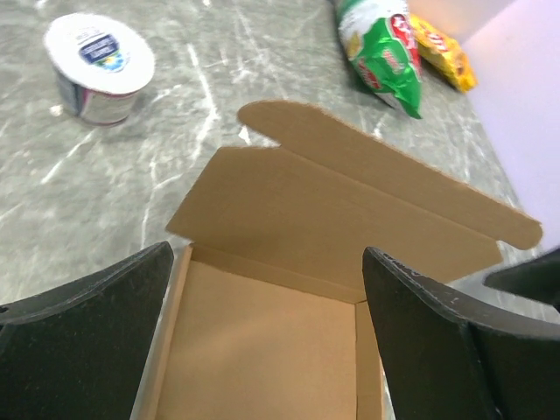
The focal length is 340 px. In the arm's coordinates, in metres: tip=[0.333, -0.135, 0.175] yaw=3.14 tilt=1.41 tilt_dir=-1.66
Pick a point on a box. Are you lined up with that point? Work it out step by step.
Box: at (269, 336)
Where the gripper would land, going straight down: (176, 314)
Gap right in the image ≈ 0.088 m
Gap up in the image ≈ -0.006 m
Image right, in the arm's axes = (cos(yaw), sin(yaw)) = (cos(3.14), sin(3.14)) = (-1.000, 0.002)
Image up, in the arm's axes = (-sin(yaw), cos(yaw)) = (-0.002, -1.000)
Move = gap right * image right + gap up * image up = 0.088 * (-1.000, 0.002) + (-0.006) * (-0.002, -1.000) = (-0.088, 0.006) m
Goal = tip + move = (0.333, -0.135) + (-0.088, 0.006) = (0.245, -0.129) m
Length of the move = sqrt((-0.088)^2 + 0.006^2) = 0.088 m
Lined up (within 0.02 m)? 0.088 >= 0.02, so no
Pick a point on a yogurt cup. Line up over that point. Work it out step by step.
Yogurt cup: at (103, 63)
Where the gripper would land, going straight down: (176, 314)
Gap right in the image ≈ -0.096 m
Gap up in the image ≈ 0.163 m
Image right, in the arm's axes = (cos(yaw), sin(yaw)) = (cos(3.14), sin(3.14)) = (-1.000, 0.002)
Image up, in the arm's axes = (-sin(yaw), cos(yaw)) = (-0.002, -1.000)
Move = gap right * image right + gap up * image up = -0.096 * (-1.000, 0.002) + 0.163 * (-0.002, -1.000) = (0.096, -0.163) m
Goal = tip + move = (0.333, -0.135) + (0.096, -0.163) = (0.429, -0.298) m
Length of the move = sqrt(0.096^2 + (-0.163)^2) = 0.189 m
Lined up already (within 0.02 m)? 0.189 >= 0.02, so no
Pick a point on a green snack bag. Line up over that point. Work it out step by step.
Green snack bag: at (376, 34)
Where the gripper would land, going straight down: (176, 314)
Gap right in the image ≈ 0.185 m
Gap up in the image ≈ 0.373 m
Image right, in the arm's axes = (cos(yaw), sin(yaw)) = (cos(3.14), sin(3.14)) = (-1.000, 0.002)
Image up, in the arm's axes = (-sin(yaw), cos(yaw)) = (-0.002, -1.000)
Move = gap right * image right + gap up * image up = 0.185 * (-1.000, 0.002) + 0.373 * (-0.002, -1.000) = (-0.186, -0.373) m
Goal = tip + move = (0.333, -0.135) + (-0.186, -0.373) = (0.147, -0.508) m
Length of the move = sqrt((-0.186)^2 + (-0.373)^2) = 0.417 m
Lined up already (within 0.02 m)? 0.417 >= 0.02, so no
